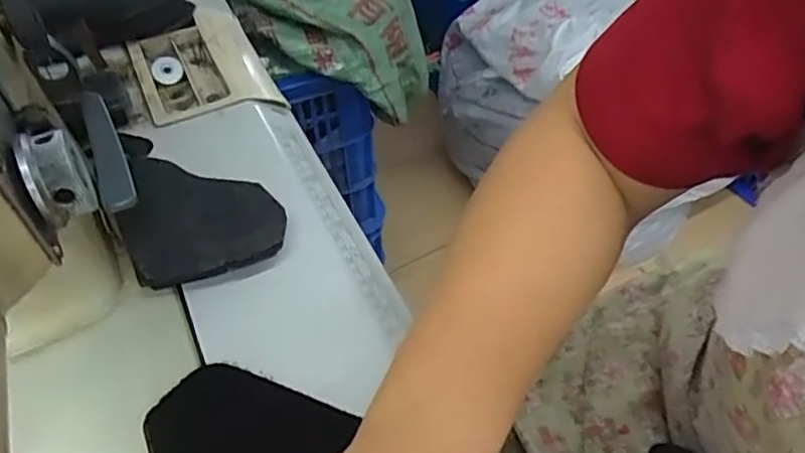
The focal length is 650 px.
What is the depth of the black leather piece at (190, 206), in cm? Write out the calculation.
Edges: (115, 215), (286, 216)
Real span ~ 10.9 cm
Span in the image = sqrt((286 - 115)**2 + (216 - 215)**2) = 171 px
Distance from the camera = focal length * real span / span in the image = 650 * 10.9 / 171 = 41.4 cm
